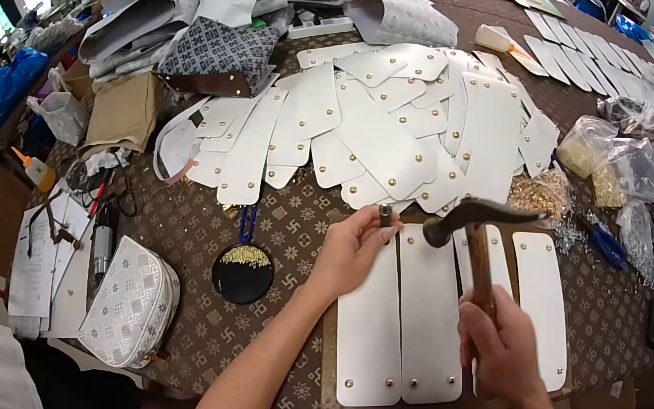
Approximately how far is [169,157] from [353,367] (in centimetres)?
54.1

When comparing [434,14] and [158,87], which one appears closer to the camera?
[158,87]

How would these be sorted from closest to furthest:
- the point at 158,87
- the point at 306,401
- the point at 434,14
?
the point at 306,401, the point at 158,87, the point at 434,14

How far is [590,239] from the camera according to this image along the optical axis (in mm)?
424

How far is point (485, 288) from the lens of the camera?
257 millimetres

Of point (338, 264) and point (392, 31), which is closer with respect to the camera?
point (338, 264)

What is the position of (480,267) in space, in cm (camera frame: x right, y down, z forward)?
(14.6, 5.9, 25.9)

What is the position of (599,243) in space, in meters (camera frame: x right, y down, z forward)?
(0.526, 0.068, 0.413)

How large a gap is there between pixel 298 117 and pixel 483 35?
0.623 m

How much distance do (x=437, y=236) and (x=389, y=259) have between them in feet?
0.479

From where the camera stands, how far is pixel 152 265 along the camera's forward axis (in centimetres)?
39.7

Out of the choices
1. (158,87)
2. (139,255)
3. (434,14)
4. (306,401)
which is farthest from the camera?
(434,14)

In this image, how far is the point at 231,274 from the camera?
1.500 ft

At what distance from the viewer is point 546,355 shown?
0.327 metres

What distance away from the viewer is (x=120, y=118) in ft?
1.869

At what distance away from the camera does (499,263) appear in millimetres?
419

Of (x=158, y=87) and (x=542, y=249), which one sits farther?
(x=158, y=87)

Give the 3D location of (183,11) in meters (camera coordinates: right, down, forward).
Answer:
(-0.404, -0.531, 0.649)

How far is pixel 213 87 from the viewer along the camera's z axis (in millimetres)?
645

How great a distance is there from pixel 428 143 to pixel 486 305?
0.273 m

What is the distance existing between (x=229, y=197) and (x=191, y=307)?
200 millimetres

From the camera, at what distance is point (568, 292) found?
0.386 metres

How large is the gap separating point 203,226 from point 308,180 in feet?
0.673
